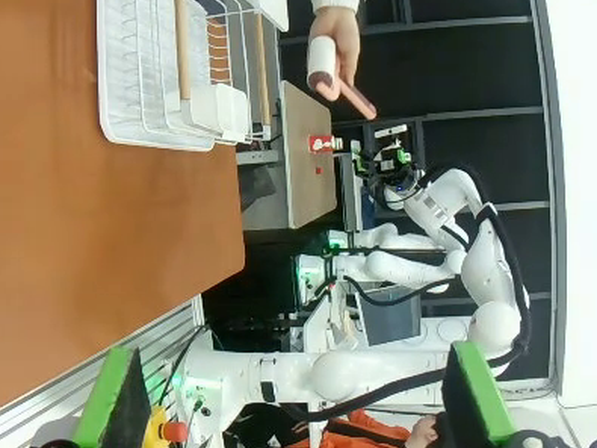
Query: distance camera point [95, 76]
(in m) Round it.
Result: 0.71
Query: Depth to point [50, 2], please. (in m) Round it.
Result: 0.60
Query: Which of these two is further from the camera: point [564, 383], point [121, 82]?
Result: point [564, 383]
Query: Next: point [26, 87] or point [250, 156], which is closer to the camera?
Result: point [26, 87]
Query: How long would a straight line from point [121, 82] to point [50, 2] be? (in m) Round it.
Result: 0.20
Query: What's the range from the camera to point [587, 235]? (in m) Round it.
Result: 3.80
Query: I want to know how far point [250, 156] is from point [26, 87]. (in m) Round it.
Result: 1.72
